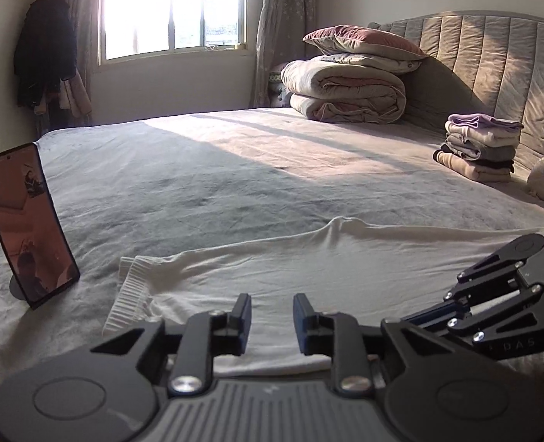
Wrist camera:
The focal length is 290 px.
1. What is the distance between the camera and the surface at (x=174, y=128)?
(A) 2368 mm (B) 1083 mm (C) 11324 mm (D) 5179 mm
B
2. Distance between the surface at (x=238, y=270) and the surface at (x=389, y=181) please
(A) 801 mm (B) 3145 mm (C) 404 mm (D) 1587 mm
C
3. What depth does the camera see the surface at (x=238, y=270) at?
(A) 543 mm (B) 277 mm (C) 72 mm (D) 141 mm
B
